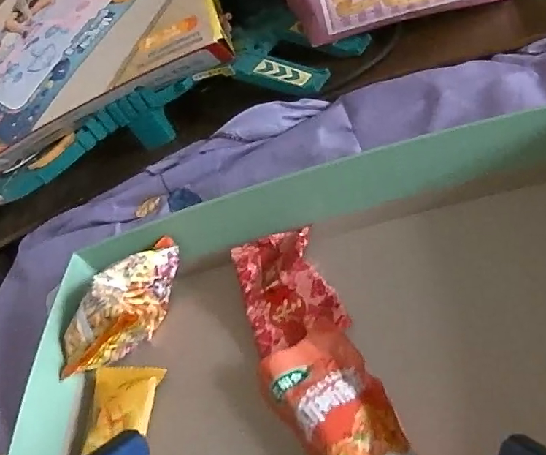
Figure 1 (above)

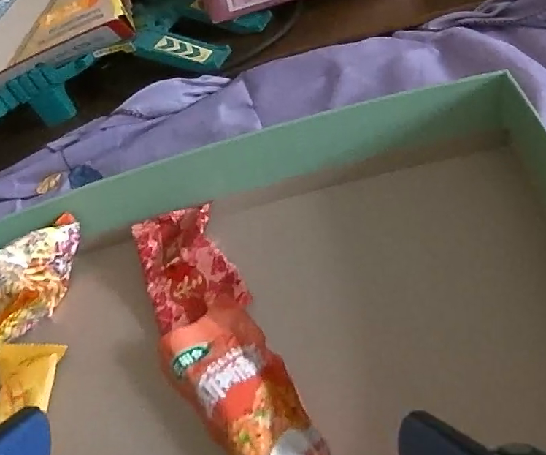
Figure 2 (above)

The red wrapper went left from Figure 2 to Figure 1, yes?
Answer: no
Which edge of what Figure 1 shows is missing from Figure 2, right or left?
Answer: left
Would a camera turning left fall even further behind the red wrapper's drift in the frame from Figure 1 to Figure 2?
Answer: no
